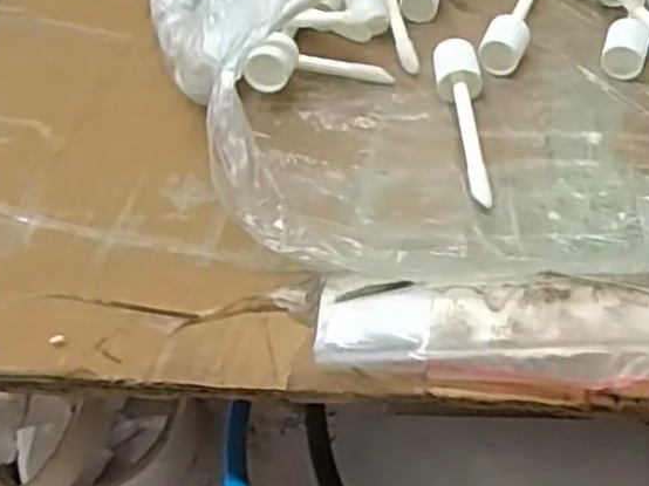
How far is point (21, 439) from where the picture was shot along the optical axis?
397 mm

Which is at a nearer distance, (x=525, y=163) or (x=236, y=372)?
(x=236, y=372)

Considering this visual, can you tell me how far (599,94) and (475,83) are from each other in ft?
0.172

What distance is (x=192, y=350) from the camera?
0.281 meters

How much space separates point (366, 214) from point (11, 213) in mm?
137

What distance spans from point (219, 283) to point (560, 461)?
150 mm

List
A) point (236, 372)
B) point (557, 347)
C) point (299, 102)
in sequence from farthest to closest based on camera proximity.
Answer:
point (299, 102) > point (236, 372) > point (557, 347)

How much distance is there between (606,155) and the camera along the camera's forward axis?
0.299 m

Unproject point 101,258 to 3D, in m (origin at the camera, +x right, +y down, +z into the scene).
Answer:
(-0.077, 0.004, 0.317)

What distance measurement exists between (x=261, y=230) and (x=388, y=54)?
126 mm

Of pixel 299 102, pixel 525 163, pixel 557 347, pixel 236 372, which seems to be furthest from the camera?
pixel 299 102

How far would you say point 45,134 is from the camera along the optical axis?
1.202 ft

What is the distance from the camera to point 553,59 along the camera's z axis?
341mm

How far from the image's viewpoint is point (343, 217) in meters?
0.304

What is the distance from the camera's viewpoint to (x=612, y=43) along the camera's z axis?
32.5cm

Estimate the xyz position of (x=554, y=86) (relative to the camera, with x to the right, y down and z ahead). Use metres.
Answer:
(0.097, -0.066, 0.330)

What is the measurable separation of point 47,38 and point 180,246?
6.27 inches

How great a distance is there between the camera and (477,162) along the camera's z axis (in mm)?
303

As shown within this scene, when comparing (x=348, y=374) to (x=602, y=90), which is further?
(x=602, y=90)

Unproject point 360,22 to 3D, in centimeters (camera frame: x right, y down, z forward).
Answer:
(1.6, -9.3, 34.3)

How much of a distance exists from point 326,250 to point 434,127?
85mm

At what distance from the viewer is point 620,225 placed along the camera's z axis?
27.4 cm

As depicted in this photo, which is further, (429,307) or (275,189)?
(275,189)
